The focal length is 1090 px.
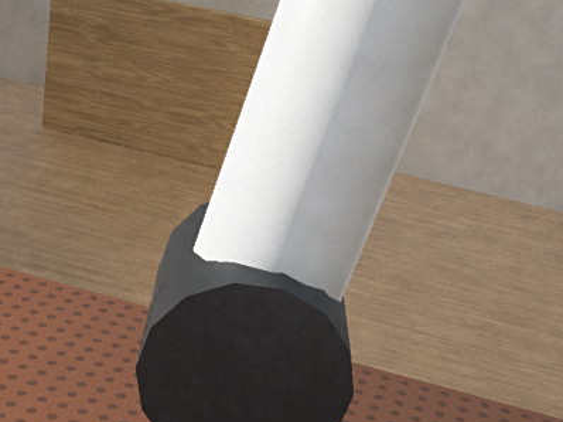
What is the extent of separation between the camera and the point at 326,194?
44.0 centimetres

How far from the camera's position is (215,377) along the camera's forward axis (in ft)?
1.49

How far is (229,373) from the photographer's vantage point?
453 mm

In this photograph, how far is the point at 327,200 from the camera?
1.446 feet

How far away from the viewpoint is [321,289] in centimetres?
46.2

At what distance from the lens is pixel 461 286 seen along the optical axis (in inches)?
110.58

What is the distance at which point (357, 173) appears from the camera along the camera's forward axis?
0.44 metres

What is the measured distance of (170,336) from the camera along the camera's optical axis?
0.45m

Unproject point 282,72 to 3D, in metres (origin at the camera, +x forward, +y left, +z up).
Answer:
(0.432, 0.000, 0.055)

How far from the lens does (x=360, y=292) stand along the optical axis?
2.69 meters
